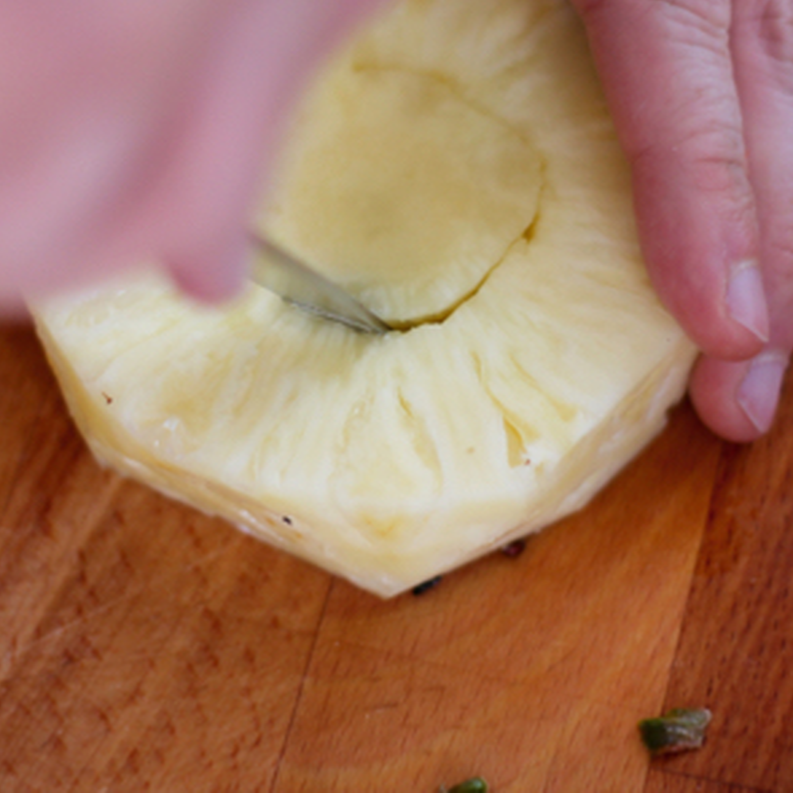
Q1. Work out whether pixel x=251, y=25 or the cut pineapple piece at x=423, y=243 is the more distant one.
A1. cut pineapple piece at x=423, y=243

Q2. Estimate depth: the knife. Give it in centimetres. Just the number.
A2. 30.3

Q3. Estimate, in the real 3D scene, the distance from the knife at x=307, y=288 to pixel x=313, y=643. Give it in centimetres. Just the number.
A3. 5.6

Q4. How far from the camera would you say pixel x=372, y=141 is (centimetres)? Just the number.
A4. 32.1

